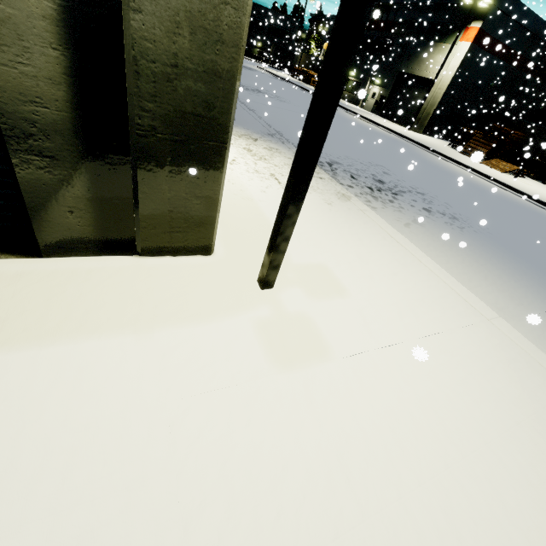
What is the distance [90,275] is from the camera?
122 inches

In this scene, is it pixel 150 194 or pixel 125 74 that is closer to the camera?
pixel 125 74

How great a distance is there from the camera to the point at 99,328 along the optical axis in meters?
2.63

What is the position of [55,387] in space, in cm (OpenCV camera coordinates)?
(-171, 90, 215)

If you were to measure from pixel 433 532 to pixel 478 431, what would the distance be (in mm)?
1247

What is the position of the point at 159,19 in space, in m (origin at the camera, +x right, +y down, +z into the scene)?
(-0.89, -2.01, 2.16)

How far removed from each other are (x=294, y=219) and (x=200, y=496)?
2.54 metres

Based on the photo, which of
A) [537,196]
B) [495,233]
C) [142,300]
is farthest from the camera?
[495,233]

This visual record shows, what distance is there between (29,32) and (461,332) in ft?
18.9

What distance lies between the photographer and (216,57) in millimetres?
2453

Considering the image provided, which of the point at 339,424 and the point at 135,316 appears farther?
the point at 135,316

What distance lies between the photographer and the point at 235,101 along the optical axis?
278cm

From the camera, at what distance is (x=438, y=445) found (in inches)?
103

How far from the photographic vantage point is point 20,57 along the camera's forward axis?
216 cm

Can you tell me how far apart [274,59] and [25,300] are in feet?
239

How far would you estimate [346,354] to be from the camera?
3.17 metres

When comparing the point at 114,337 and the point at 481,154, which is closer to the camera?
the point at 114,337

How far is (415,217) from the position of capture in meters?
8.34

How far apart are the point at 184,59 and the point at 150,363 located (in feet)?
8.90

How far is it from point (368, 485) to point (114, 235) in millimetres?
3706

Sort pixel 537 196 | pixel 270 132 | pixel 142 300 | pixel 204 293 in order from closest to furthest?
pixel 142 300 < pixel 204 293 < pixel 537 196 < pixel 270 132

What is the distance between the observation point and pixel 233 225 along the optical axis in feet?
15.4

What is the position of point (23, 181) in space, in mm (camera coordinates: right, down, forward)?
(-2464, -905, 2695)
